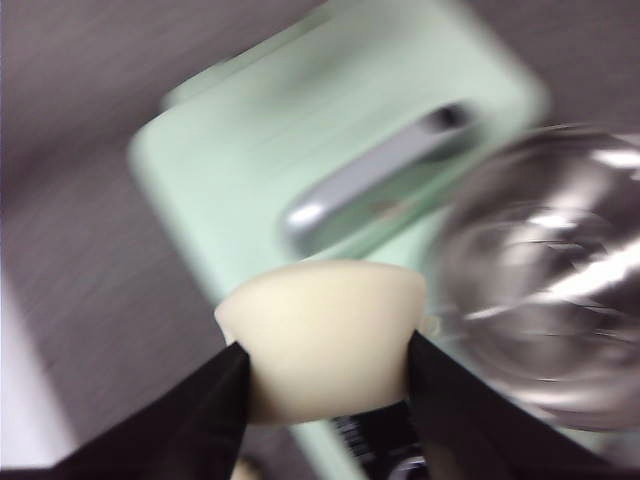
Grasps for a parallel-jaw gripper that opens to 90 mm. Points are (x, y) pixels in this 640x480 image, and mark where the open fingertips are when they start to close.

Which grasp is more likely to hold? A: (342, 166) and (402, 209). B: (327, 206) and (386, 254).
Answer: A

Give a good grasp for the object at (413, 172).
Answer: [[351, 152], [404, 219]]

